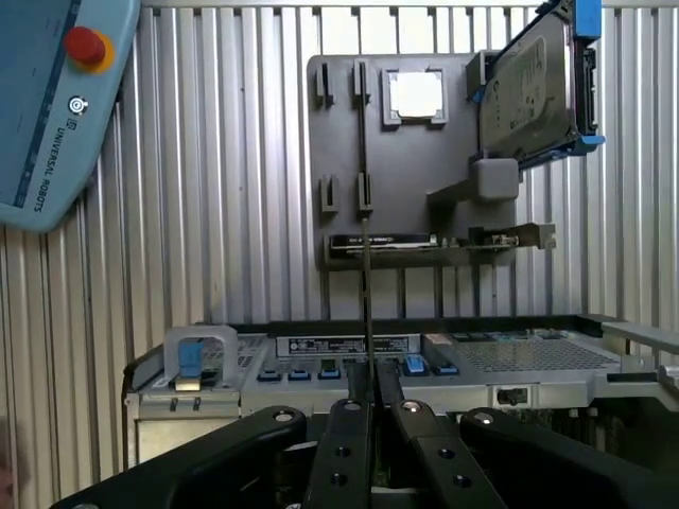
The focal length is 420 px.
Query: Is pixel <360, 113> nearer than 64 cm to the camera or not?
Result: Yes
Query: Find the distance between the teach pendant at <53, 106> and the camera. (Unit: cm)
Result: 37.1 cm
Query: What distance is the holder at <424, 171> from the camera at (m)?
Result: 0.425 m
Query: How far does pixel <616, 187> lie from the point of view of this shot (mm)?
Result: 452 mm
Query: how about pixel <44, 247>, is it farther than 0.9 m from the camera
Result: No
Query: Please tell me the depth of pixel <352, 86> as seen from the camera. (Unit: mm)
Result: 419 mm
